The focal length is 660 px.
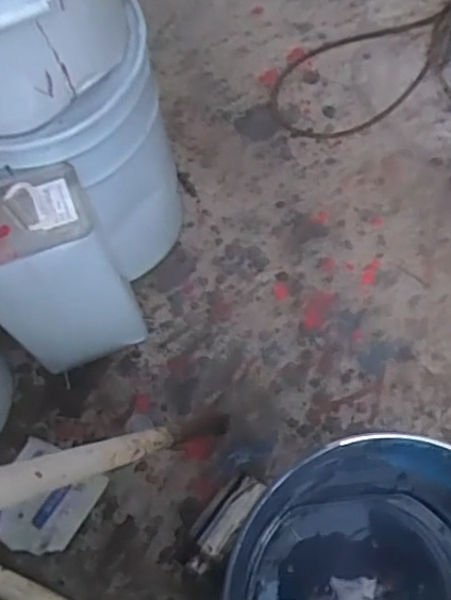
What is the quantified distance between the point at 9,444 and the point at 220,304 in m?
0.370

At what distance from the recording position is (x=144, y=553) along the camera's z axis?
2.929 feet

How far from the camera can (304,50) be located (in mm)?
1252

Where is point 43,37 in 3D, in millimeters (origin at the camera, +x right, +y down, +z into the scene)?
(-171, -247, 669)

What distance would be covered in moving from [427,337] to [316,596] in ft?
1.443

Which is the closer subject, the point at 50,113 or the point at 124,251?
the point at 50,113

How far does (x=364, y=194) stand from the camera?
1.114 metres

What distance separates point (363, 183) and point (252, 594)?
0.692 meters

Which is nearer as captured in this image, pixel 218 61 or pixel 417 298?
pixel 417 298

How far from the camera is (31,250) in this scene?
74.8 centimetres

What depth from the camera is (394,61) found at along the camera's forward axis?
3.939 feet

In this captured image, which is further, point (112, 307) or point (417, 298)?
point (417, 298)

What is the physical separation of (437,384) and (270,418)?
256 millimetres

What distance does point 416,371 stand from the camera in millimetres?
973

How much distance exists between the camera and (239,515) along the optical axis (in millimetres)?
818

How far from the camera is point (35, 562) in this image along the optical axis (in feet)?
2.941

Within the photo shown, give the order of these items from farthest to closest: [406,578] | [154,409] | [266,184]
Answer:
[266,184]
[154,409]
[406,578]

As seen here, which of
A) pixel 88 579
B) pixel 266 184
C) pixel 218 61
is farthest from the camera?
pixel 218 61

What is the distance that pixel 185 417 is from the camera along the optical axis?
0.970 meters

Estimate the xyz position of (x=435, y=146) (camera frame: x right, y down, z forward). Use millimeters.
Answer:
(368, -268, 1143)

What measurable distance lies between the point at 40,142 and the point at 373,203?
0.571 metres

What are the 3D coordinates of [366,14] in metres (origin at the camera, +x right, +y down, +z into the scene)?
(0.271, -0.541, 1.278)

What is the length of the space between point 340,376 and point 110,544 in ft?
1.335
